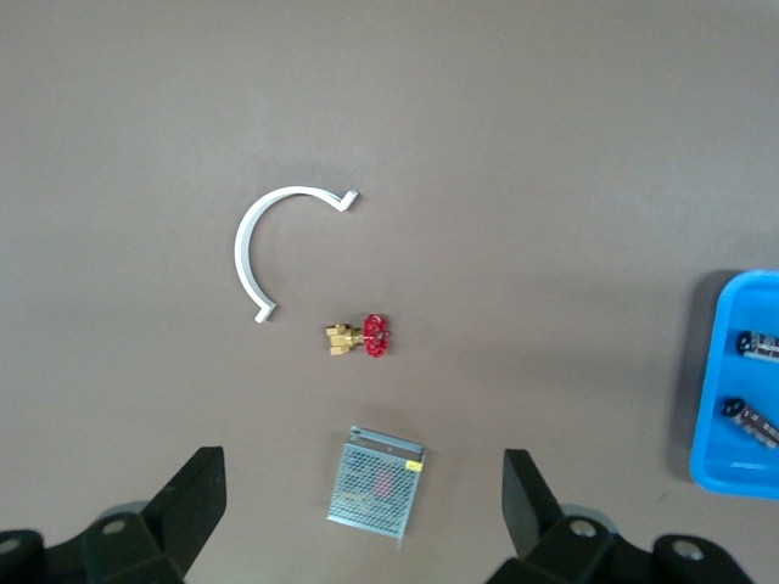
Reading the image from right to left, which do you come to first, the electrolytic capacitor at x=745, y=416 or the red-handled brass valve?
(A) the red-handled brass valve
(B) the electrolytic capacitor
(B)
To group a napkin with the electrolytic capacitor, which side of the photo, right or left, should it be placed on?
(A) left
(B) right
(B)
